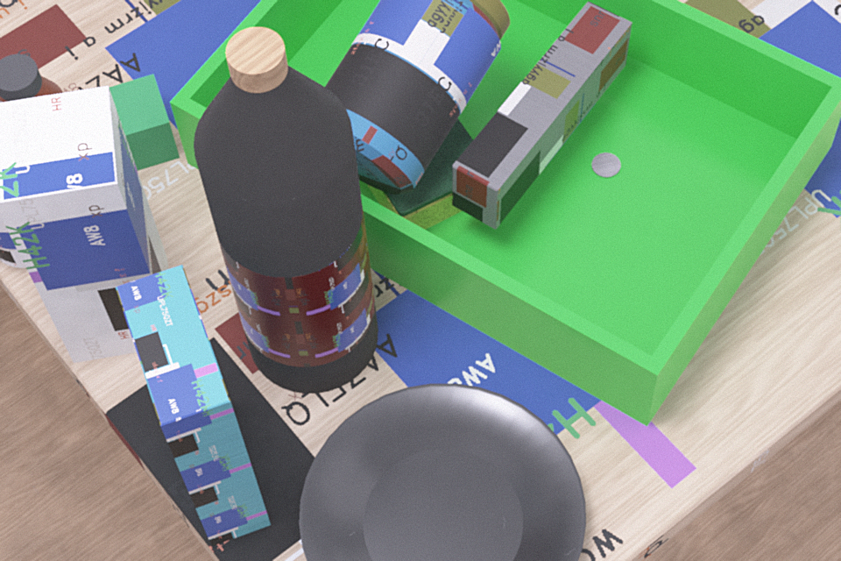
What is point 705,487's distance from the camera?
1026 mm

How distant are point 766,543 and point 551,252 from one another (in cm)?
99.2

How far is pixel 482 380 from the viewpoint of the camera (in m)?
1.070

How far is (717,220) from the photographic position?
112.0 centimetres

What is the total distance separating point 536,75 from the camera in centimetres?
109.0

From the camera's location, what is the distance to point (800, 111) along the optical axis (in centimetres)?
112.5

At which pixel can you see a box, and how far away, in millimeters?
(540, 115), 1072 millimeters

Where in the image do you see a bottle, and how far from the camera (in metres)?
(289,217), 0.880 metres

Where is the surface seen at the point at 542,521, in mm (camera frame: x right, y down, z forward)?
(76, 150, 1009)

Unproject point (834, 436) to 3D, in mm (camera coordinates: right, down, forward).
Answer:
(525, 197, 2049)

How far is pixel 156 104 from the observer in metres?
1.136

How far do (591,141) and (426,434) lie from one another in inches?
10.16

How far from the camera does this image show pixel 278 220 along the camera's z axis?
2.888ft

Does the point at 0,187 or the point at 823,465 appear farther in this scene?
the point at 823,465

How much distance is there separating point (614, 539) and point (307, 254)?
0.895 feet

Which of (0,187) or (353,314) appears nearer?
(0,187)

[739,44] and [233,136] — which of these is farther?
[739,44]

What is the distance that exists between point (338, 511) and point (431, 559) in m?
0.066

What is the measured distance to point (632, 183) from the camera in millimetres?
1138
